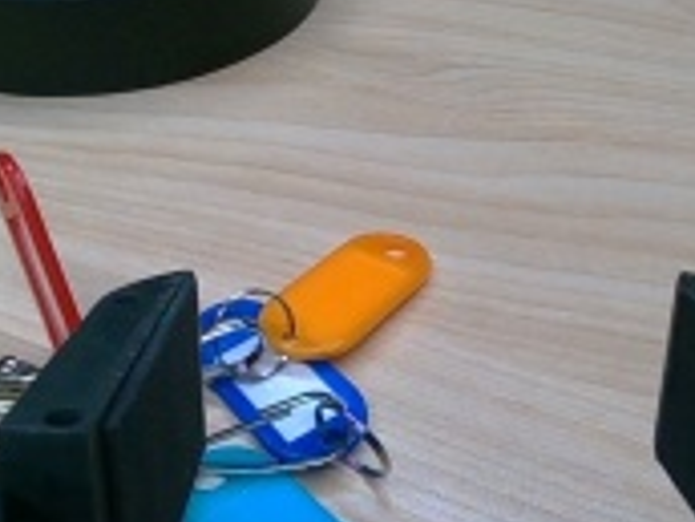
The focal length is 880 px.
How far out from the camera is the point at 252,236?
0.696ft

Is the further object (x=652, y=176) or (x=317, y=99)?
(x=317, y=99)

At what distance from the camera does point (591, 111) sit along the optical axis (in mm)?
253

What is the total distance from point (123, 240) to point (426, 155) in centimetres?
8.2

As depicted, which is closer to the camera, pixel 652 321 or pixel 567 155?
pixel 652 321

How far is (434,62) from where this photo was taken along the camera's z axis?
0.898 ft

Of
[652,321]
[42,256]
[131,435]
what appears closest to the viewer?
[131,435]

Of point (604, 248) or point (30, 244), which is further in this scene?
point (604, 248)

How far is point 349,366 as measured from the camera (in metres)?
0.182

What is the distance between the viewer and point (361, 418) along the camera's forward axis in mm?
166

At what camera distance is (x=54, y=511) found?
0.072m

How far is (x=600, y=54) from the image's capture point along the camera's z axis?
278mm

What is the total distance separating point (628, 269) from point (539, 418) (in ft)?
0.170

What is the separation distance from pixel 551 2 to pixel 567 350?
0.162m

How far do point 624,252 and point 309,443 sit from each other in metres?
0.094

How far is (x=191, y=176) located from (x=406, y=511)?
11.2cm

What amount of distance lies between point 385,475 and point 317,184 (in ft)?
0.295

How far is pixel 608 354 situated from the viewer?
18.4cm

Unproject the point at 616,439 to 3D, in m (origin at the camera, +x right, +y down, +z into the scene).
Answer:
(0.052, 0.035, 0.168)

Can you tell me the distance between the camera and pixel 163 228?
0.704 ft

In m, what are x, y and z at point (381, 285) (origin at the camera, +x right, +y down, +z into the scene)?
(0.008, 0.005, 0.192)

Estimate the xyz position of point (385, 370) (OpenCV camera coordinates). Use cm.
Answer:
(0.8, 2.3, 18.1)

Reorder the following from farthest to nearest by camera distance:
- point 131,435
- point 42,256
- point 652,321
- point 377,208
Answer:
point 377,208 > point 652,321 > point 42,256 > point 131,435
